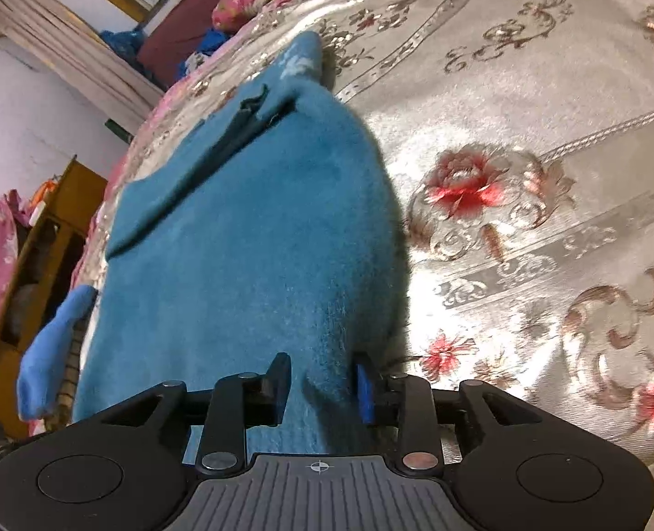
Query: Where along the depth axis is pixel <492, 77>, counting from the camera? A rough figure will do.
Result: 19 centimetres
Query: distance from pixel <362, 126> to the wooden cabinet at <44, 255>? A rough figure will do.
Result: 157 centimetres
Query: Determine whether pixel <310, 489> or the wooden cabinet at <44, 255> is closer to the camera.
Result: pixel <310, 489>
